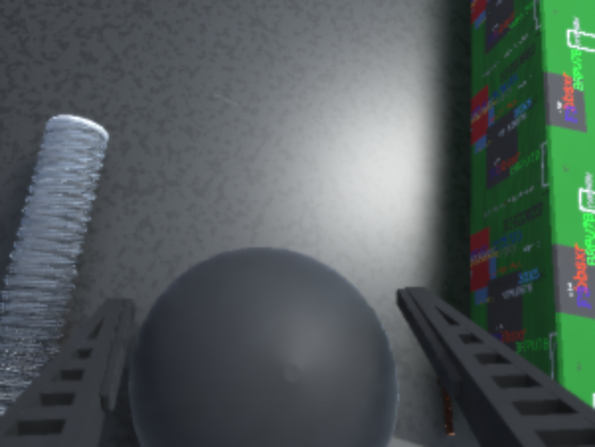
Prompt: Distance of the bolt at (40, 268) from camera < 8cm? Return a boolean.
Response: false

Prompt: The bolt at (40, 268) to pixel (522, 351), how far?
Response: about 13.6cm

Prompt: Which sits further from the lens, the ball at (263, 388) or pixel (12, 343)?
Response: pixel (12, 343)

Prompt: Pixel (342, 50) and pixel (24, 362): which is further from the camera?
Response: pixel (342, 50)

Prompt: Less than 9.9cm from the camera: is that where pixel (562, 279) is? Return a boolean.
Response: false

